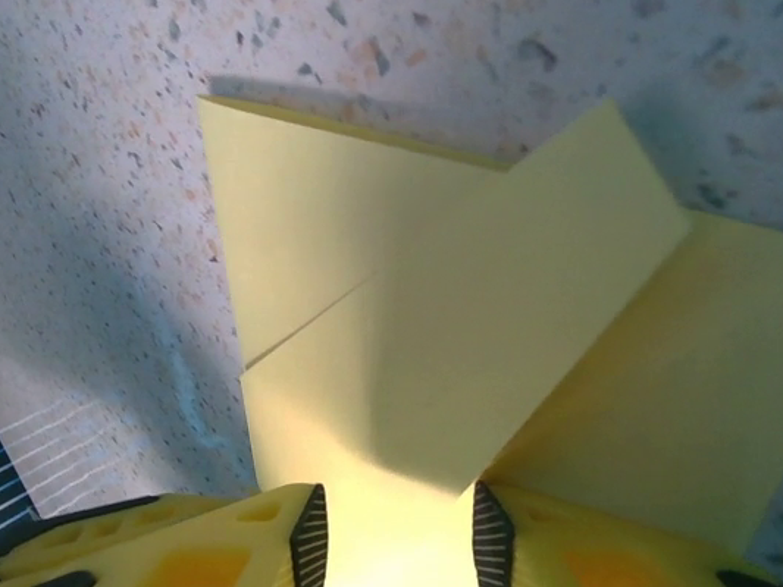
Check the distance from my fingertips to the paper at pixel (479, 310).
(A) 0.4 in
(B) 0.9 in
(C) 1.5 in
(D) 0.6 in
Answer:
C
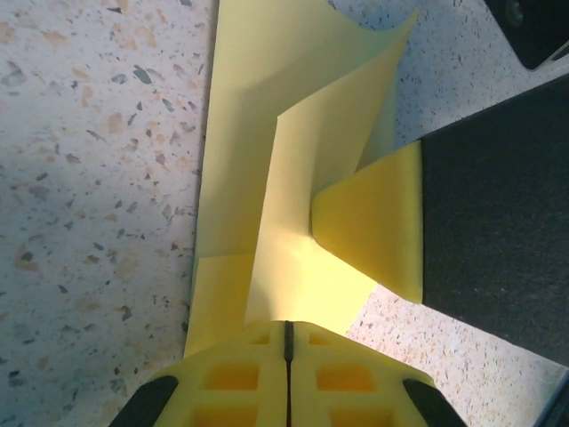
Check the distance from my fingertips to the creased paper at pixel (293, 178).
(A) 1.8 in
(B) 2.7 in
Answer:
A
